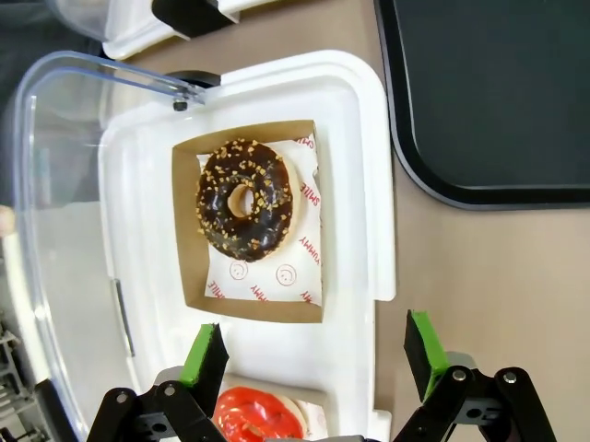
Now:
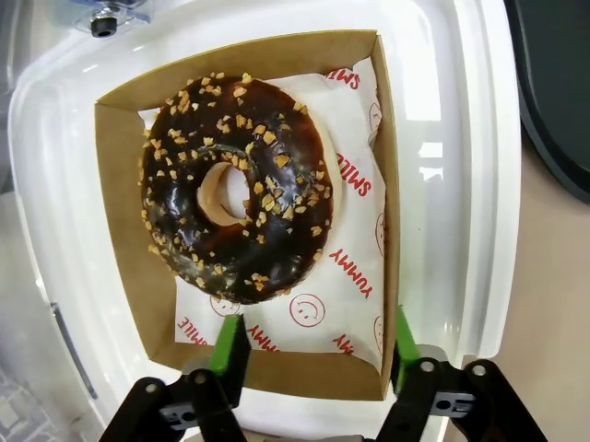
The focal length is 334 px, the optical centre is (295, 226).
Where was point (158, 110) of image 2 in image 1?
[208, 155]
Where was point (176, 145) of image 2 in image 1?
[219, 174]
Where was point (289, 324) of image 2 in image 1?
[275, 284]
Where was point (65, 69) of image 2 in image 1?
[147, 122]
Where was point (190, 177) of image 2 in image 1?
[224, 191]
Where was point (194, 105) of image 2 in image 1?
[229, 154]
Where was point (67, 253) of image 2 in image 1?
[133, 244]
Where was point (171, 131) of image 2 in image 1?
[216, 166]
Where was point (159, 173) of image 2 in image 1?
[208, 188]
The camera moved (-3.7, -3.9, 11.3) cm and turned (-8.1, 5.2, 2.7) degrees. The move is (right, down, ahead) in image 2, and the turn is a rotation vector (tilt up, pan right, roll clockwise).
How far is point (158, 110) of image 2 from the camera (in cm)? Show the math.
In image 1: (208, 155)
Lens distortion: too large to triangulate
Depth ~ 14.9 cm
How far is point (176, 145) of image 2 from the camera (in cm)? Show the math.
In image 1: (219, 174)
Lens distortion: too large to triangulate
Depth ~ 12.1 cm
